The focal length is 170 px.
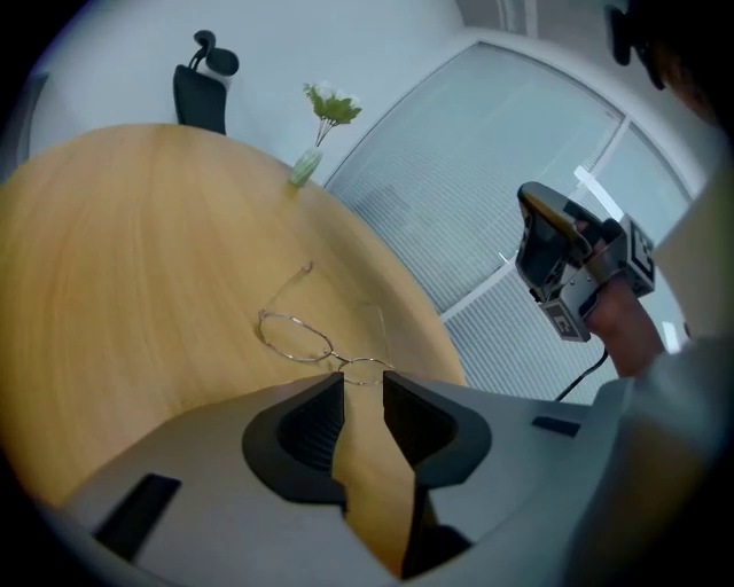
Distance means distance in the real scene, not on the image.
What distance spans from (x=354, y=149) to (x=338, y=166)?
0.510 ft

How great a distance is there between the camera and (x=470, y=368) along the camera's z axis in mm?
641

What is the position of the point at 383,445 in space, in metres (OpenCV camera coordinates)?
(0.016, 0.144, 0.127)

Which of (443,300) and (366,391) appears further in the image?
(443,300)

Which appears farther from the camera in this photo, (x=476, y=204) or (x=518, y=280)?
(x=476, y=204)

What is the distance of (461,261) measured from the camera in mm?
678

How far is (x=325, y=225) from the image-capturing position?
389 mm

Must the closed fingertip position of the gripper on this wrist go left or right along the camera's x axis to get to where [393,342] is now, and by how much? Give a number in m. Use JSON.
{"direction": "right", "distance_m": 0.036}

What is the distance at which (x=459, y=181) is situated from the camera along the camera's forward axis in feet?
2.175

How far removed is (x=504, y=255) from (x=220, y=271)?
2.743 ft

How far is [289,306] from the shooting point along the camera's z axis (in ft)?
0.539

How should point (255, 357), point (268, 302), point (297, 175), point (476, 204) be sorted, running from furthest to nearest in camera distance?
point (476, 204)
point (297, 175)
point (268, 302)
point (255, 357)

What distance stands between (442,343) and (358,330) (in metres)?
0.337

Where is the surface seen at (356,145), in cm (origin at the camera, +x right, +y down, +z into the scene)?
(-6.7, -93.8, 92.9)

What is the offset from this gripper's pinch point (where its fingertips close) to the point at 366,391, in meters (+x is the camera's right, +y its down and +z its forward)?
(-0.008, 0.051, 0.051)

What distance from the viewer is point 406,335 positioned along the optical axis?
1.050 feet

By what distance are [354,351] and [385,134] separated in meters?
1.202

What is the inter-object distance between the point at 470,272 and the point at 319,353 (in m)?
0.710

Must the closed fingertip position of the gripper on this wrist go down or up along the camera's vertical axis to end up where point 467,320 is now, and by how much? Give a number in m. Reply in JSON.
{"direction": "down", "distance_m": 0.077}

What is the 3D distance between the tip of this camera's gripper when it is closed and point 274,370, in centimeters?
7.6

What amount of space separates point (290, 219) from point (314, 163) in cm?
26.2

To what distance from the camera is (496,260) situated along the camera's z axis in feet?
1.983

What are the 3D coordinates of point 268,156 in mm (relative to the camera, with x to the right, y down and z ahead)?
(-356, -487, 490)

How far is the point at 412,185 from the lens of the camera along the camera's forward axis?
2.554 feet

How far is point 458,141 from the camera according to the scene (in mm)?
640

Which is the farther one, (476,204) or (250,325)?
(476,204)

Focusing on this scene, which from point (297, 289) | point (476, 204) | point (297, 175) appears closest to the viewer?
point (297, 289)
